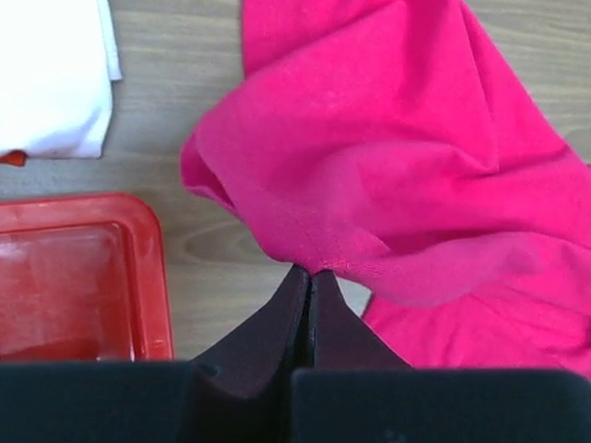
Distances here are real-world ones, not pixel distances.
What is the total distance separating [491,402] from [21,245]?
319 mm

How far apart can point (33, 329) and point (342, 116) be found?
0.22m

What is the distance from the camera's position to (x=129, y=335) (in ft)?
1.06

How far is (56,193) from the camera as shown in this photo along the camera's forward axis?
12.17 inches

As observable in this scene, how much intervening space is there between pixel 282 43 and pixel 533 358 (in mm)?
306

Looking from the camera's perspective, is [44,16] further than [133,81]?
No

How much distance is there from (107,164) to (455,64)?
0.771 feet

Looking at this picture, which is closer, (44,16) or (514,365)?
(44,16)

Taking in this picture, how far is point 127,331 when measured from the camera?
0.32 metres

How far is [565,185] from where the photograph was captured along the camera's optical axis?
1.265ft

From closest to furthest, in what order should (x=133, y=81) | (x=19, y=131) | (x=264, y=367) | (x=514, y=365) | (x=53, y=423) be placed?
1. (x=53, y=423)
2. (x=264, y=367)
3. (x=19, y=131)
4. (x=133, y=81)
5. (x=514, y=365)

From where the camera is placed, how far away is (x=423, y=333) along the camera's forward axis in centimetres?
36.8

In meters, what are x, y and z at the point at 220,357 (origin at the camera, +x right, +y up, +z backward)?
(-0.011, -0.021, -0.082)

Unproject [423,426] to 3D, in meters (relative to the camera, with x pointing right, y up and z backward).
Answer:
(0.008, -0.012, -0.031)

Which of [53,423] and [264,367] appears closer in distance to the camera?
[53,423]

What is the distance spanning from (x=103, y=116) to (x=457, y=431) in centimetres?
29.1

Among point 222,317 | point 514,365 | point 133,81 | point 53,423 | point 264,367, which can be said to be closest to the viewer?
point 53,423

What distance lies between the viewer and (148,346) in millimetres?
256

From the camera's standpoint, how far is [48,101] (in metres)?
0.27

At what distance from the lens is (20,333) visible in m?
0.31

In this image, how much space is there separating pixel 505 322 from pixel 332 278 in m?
0.32

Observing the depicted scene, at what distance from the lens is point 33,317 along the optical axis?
0.31 metres

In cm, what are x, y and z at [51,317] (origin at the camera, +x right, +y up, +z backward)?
(-14.1, -5.5, -31.3)
